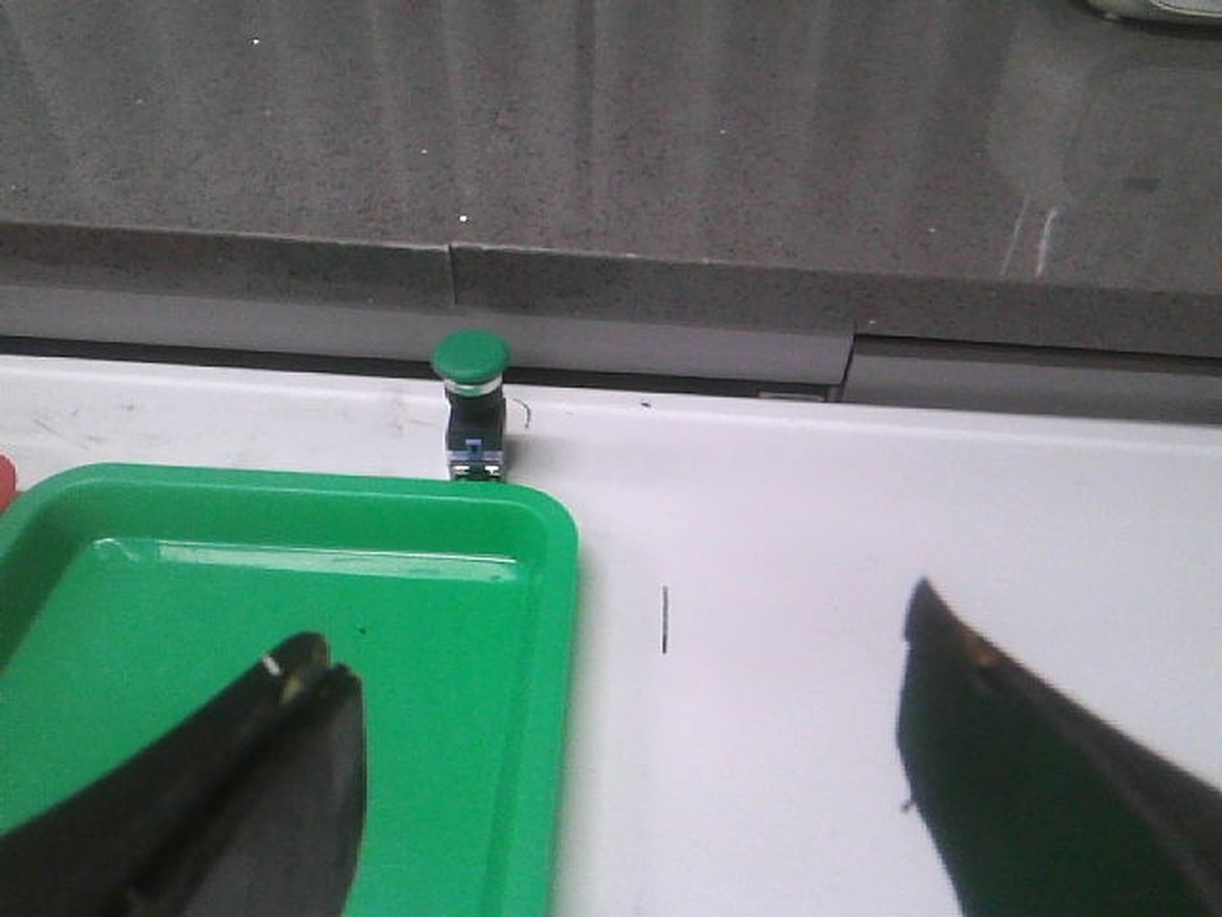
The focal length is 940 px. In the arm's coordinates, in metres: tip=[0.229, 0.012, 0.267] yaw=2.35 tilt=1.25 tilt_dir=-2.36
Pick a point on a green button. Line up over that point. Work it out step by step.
Green button: pixel (468, 358)
Spot straight below the gripper: below the image
Gap right in the image: about -0.072 m
Gap up in the image: about 0.307 m
Image right, in the arm's axes = (cos(yaw), sin(yaw)) = (cos(2.35), sin(2.35)) = (-0.703, 0.711)
Image up, in the arm's axes = (-sin(yaw), cos(yaw)) = (-0.711, -0.703)
Move = gap right * image right + gap up * image up = -0.072 * (-0.703, 0.711) + 0.307 * (-0.711, -0.703) = (-0.168, -0.267) m
Target = tip + move = (0.229, 0.012) + (-0.168, -0.267) = (0.061, -0.255) m
Length of the move = sqrt((-0.168)^2 + (-0.267)^2) = 0.315 m
Lined up before moving (within 0.02 m)? 0.315 >= 0.02, so no
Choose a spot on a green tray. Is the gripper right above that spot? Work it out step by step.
Green tray: pixel (149, 581)
Spot straight below the gripper: below the image
Gap right in the image: about -0.218 m
Gap up in the image: about 0.228 m
Image right, in the arm's axes = (cos(yaw), sin(yaw)) = (cos(2.35), sin(2.35)) = (-0.703, 0.711)
Image up, in the arm's axes = (-sin(yaw), cos(yaw)) = (-0.711, -0.703)
Move = gap right * image right + gap up * image up = -0.218 * (-0.703, 0.711) + 0.228 * (-0.711, -0.703) = (-0.009, -0.315) m
Target = tip + move = (0.229, 0.012) + (-0.009, -0.315) = (0.220, -0.303) m
Length of the move = sqrt((-0.009)^2 + (-0.315)^2) = 0.315 m
Lined up (within 0.02 m)? 0.315 >= 0.02, so no
